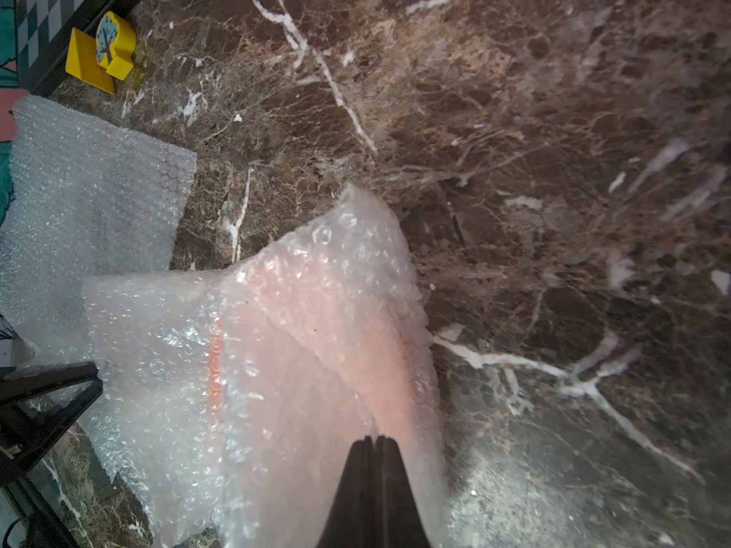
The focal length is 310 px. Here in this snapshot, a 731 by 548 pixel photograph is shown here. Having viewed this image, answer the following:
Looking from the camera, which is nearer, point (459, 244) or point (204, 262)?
point (459, 244)

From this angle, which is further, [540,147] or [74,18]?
[74,18]

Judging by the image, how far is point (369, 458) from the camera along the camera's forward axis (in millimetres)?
83

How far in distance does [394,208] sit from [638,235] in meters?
0.11

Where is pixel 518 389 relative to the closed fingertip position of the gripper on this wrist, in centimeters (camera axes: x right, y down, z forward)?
(7.1, -0.2, 4.9)

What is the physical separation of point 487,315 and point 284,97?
191mm

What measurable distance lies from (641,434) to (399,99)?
0.19 metres

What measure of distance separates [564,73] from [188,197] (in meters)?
0.28

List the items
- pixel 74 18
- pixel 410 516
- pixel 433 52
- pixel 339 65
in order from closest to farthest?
pixel 410 516
pixel 433 52
pixel 339 65
pixel 74 18

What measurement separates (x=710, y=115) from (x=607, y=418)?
0.383 feet

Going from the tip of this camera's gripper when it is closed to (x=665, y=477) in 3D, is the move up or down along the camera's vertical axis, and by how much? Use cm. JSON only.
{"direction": "down", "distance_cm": 2.2}

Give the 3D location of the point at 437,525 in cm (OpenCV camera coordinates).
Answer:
(3.7, 12.1, 15.4)

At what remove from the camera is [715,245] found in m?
0.11

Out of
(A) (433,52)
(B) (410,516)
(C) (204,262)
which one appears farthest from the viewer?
(C) (204,262)

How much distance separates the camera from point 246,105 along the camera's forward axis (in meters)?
0.24

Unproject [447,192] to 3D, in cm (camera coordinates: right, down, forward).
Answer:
(4.3, -4.0, 16.2)

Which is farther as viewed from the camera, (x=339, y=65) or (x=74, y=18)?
(x=74, y=18)

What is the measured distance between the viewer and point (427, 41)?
170 millimetres

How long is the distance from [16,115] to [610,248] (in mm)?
675

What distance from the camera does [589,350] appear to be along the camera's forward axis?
131 millimetres

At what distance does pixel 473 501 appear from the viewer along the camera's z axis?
0.496 ft

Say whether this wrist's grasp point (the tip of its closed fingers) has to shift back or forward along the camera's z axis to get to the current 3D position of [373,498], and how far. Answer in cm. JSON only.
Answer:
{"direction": "back", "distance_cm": 2.3}

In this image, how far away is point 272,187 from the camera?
222 mm

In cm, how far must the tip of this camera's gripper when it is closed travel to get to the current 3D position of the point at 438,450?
8.0

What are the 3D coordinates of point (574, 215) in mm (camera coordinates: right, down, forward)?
(92, -24, 136)

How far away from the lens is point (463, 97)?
160 millimetres

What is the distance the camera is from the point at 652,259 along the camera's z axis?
12.2 centimetres
